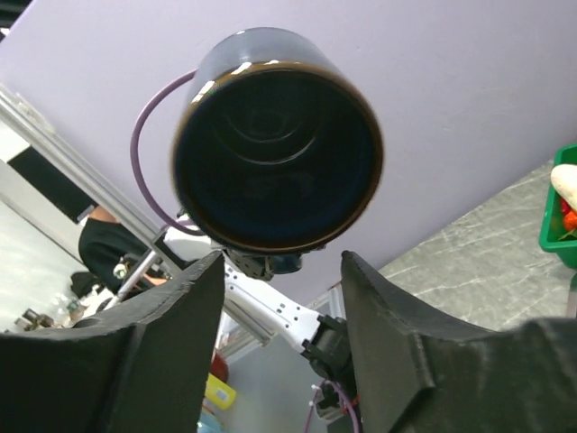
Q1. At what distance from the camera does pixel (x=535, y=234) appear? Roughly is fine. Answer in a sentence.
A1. I'd estimate 61 cm.

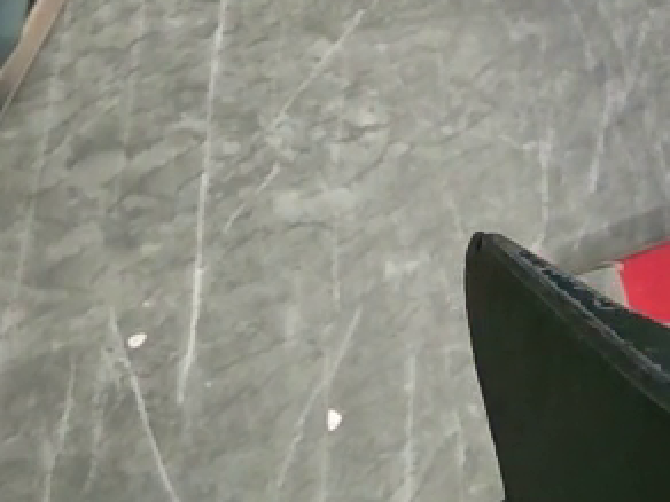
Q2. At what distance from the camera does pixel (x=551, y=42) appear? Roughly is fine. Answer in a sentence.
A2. I'd estimate 57 cm.

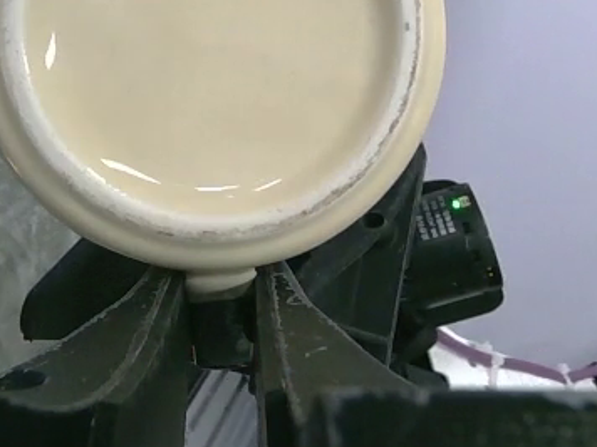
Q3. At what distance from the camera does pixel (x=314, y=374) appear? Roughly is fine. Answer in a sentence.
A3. I'd estimate 8 cm.

